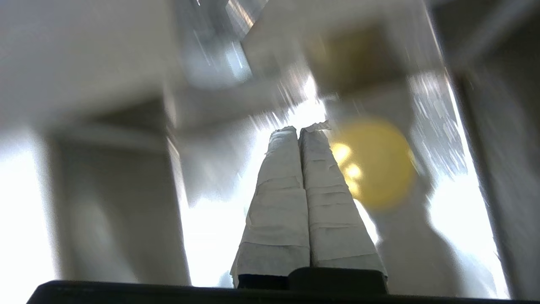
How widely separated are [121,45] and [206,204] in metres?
0.29

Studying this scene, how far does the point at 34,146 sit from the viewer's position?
1.006 feet

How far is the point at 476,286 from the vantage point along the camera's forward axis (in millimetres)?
359

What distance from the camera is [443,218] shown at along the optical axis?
1.232ft

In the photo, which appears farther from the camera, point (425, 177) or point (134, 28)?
point (425, 177)

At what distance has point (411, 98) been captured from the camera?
38.8cm

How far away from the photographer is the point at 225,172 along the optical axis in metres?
0.47

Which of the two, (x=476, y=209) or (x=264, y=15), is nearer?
(x=264, y=15)

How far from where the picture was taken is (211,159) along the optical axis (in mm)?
474

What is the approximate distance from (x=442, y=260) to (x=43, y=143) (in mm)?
529

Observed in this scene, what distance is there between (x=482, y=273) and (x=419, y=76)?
280 millimetres

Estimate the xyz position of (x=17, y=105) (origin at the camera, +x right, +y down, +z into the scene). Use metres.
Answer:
(-0.288, -0.053, 0.306)

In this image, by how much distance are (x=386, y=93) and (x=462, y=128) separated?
11.2 cm

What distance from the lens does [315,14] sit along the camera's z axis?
8.69 inches

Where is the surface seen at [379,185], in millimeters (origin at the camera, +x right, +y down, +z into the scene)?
(149, 46, 375)

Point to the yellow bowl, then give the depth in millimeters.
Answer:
[379, 164], 374 millimeters

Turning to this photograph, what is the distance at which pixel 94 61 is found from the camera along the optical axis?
27.9cm
